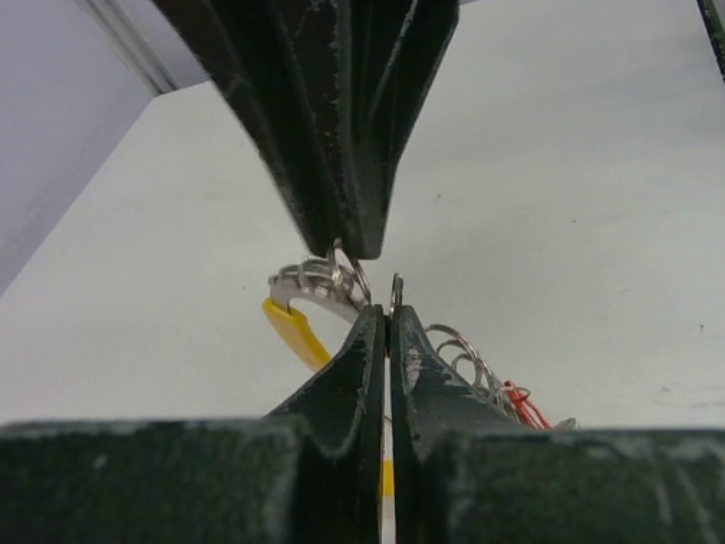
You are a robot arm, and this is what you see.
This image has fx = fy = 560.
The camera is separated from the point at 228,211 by 54 centimeters.
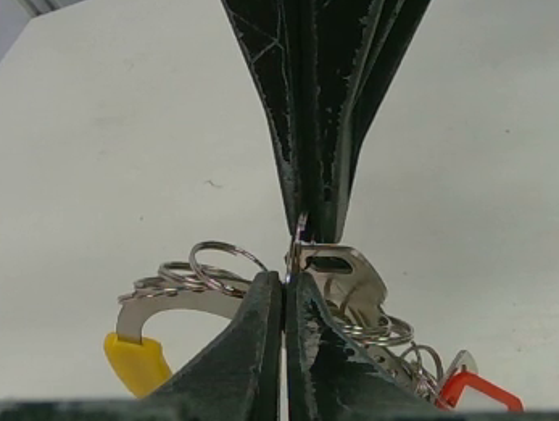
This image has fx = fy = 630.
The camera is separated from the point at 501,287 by 30 centimeters.
